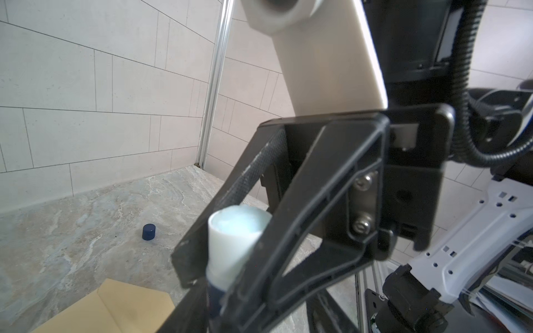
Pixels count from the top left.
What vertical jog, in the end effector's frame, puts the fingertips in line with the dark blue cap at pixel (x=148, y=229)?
Down by 199 mm.
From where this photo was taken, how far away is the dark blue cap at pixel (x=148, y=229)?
420 mm.
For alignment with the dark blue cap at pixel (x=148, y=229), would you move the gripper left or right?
Left.
